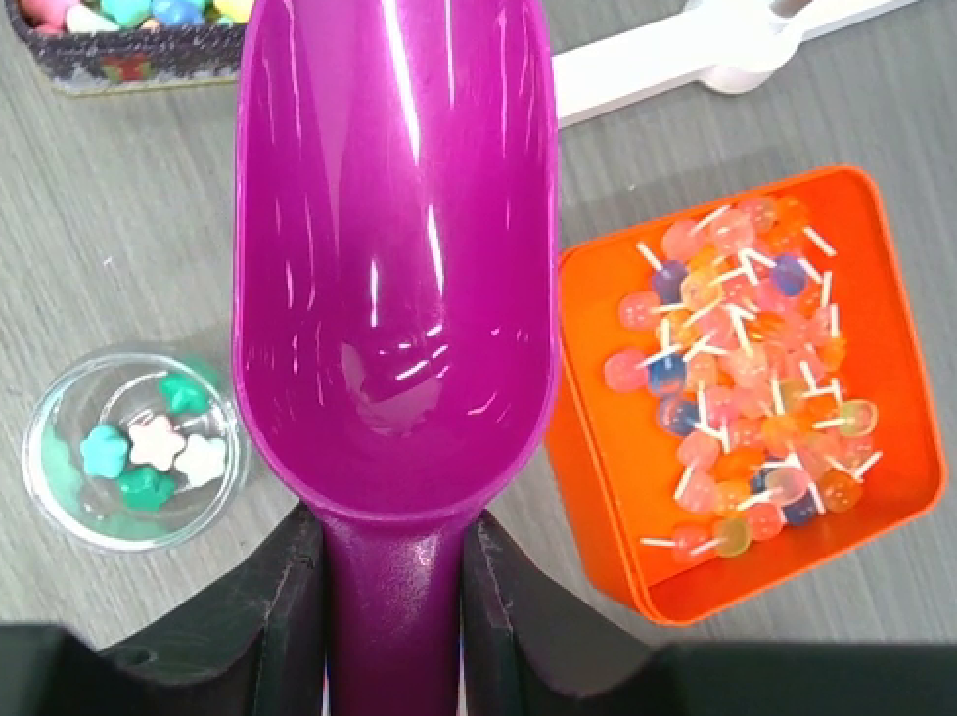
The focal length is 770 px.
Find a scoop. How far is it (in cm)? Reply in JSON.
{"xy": [398, 137], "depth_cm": 15.3}
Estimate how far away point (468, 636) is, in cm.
11.2
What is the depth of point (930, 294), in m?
0.454
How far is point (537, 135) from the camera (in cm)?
13.8
